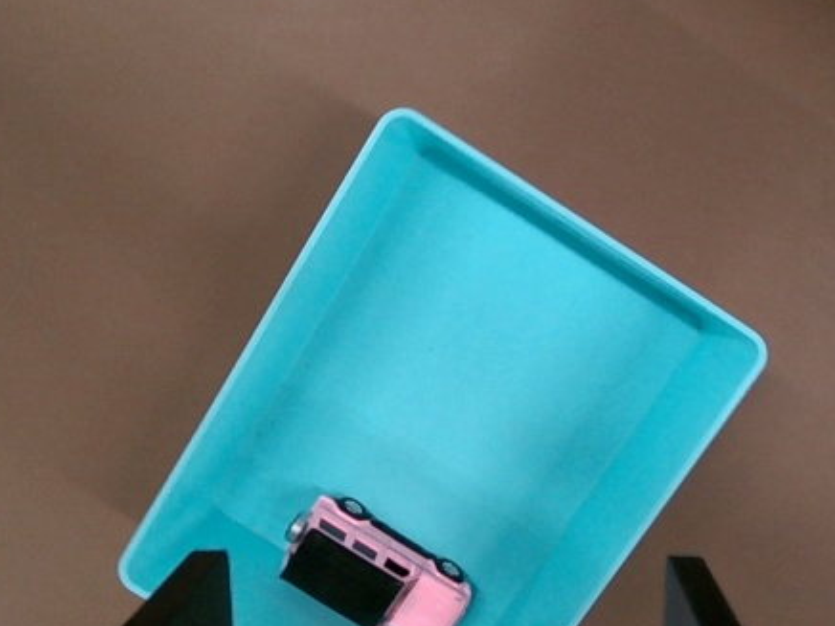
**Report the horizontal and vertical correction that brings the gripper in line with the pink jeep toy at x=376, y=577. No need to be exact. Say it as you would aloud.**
three inches to the left, six inches down

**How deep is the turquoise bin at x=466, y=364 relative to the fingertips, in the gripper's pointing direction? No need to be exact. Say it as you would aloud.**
thirteen inches

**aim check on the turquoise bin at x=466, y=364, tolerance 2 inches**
yes

